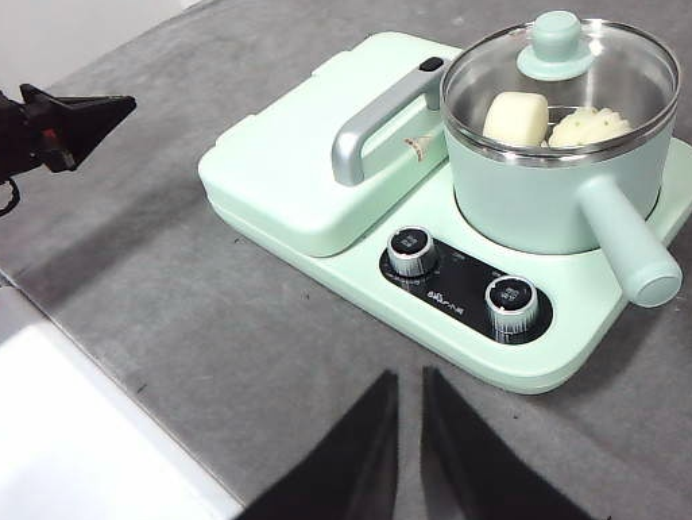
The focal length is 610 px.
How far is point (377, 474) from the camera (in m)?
0.090
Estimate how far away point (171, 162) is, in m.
0.671
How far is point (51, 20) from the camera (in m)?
1.376
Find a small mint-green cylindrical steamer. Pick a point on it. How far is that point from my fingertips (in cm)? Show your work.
Where the fingertips would meet: at (412, 390), depth ~ 12.3 cm
Small mint-green cylindrical steamer: at (538, 199), depth ~ 38.7 cm
Ahead = object depth - fingertip depth = 38.7 - 12.3 = 26.4 cm
Right of the fingertips ~ 8.3 cm
Down from the fingertips ~ -5.8 cm
Total distance = sqrt(ahead**2 + right**2 + down**2) = sqrt(26.4**2 + 8.3**2 + (-5.8)**2) = 28.3 cm
